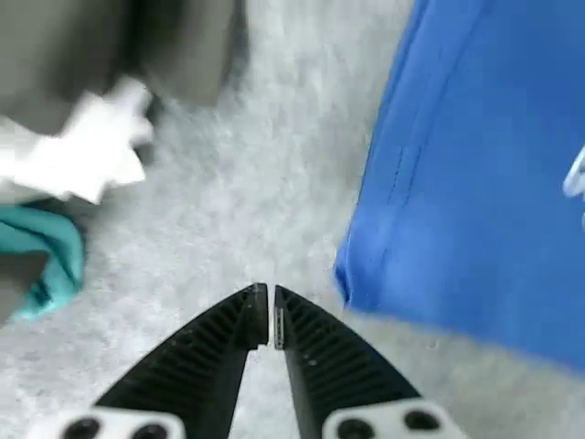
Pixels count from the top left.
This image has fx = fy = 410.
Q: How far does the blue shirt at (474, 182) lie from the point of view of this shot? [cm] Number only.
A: 17.1
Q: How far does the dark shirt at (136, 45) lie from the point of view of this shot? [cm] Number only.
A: 13.5
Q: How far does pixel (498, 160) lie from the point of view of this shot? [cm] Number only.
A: 16.7
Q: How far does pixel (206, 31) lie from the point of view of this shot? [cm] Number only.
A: 13.8
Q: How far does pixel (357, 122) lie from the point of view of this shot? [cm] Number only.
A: 16.2
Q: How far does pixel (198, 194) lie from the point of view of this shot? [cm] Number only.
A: 17.4
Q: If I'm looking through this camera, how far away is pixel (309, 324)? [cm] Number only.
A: 10.9
